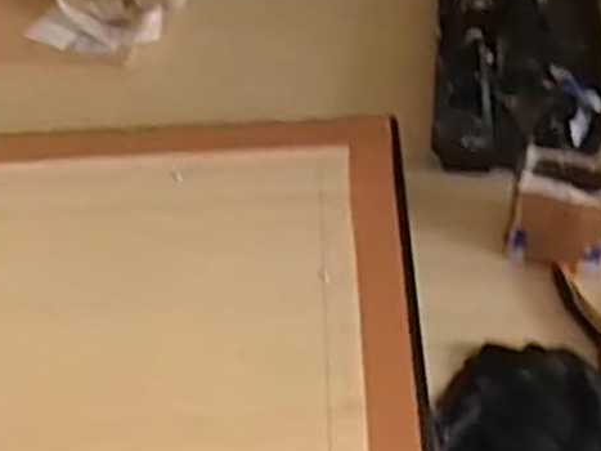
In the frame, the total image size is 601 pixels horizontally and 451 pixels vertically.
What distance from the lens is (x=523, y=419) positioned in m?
0.781

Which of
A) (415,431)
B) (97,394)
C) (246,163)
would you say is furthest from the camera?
(246,163)

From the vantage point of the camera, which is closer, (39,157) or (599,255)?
(599,255)

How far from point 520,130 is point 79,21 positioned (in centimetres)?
50.1

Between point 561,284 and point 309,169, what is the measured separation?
247 millimetres

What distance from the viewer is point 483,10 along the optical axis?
3.719 ft

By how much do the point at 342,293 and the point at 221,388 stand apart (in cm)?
12.3

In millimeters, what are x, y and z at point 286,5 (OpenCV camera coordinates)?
(-15, -249, 1200)

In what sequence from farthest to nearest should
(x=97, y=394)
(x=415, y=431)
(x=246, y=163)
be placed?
(x=246, y=163) > (x=97, y=394) > (x=415, y=431)

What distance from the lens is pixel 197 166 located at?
97.0 centimetres

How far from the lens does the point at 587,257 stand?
88.9 centimetres

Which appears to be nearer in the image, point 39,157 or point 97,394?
point 97,394

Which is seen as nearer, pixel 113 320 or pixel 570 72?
pixel 113 320

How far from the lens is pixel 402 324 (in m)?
0.808

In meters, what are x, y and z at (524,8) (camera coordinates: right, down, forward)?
(0.248, -0.240, 1.144)

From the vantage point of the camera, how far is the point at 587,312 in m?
0.851

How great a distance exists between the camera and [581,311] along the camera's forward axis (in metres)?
0.855

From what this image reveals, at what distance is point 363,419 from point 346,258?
0.159 metres

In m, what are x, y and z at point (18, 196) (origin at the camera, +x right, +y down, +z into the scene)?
(-0.255, -0.026, 0.967)

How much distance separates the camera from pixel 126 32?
1163 millimetres

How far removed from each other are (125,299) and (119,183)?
0.134m

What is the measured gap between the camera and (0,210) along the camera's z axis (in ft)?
3.135

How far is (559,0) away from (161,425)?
0.660 meters
